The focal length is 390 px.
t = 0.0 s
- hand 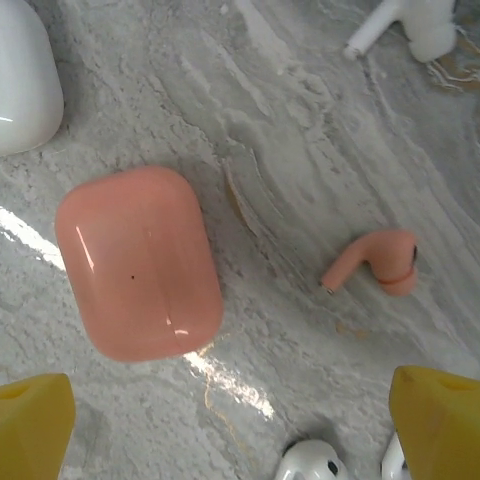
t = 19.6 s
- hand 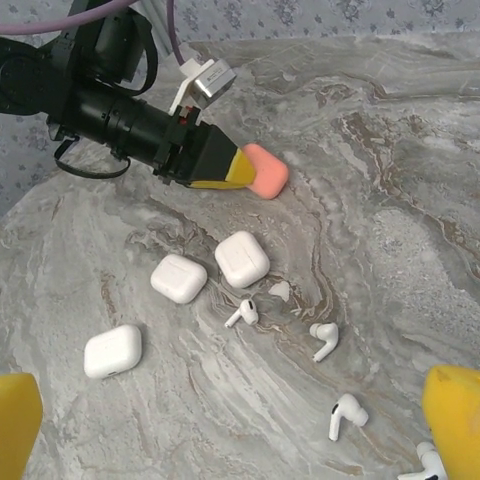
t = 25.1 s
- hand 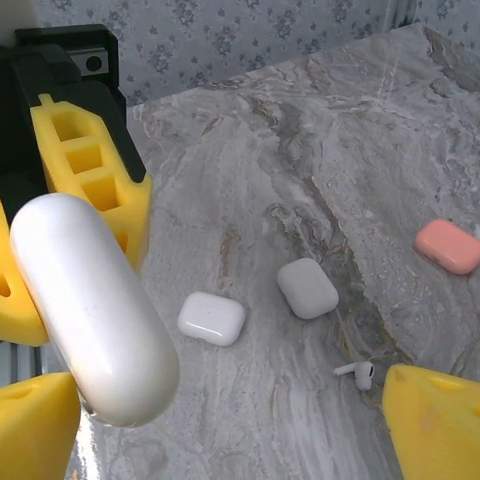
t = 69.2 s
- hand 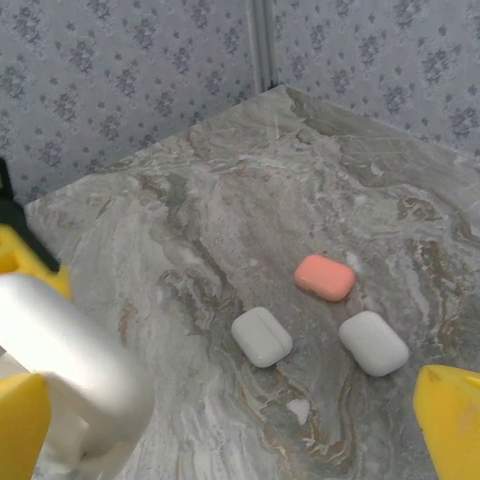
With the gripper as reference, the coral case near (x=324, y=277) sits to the right.
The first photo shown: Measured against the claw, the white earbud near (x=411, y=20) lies right.
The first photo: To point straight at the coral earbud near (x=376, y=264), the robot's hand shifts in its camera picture up.
